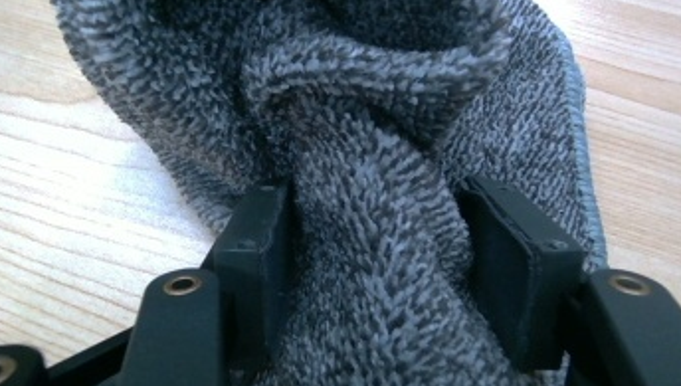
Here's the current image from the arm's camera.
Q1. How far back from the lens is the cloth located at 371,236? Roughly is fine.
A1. 3in

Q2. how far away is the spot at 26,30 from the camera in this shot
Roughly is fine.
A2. 6in

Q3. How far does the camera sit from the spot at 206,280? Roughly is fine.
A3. 3in

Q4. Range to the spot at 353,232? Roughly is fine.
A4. 3in

